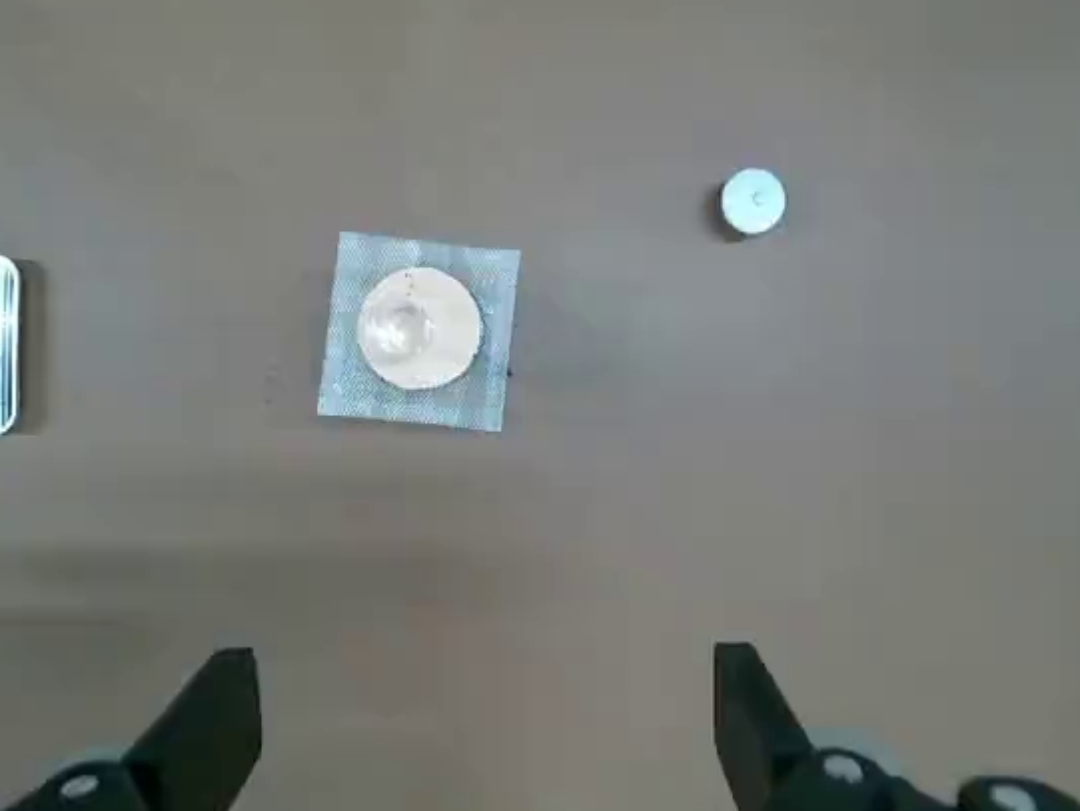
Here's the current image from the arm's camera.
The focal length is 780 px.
The small white cap near (753, 196) has a depth from the camera of 24.7 inches.
The span of the small white cap near (753, 196) from edge to edge is 2.1 inches.
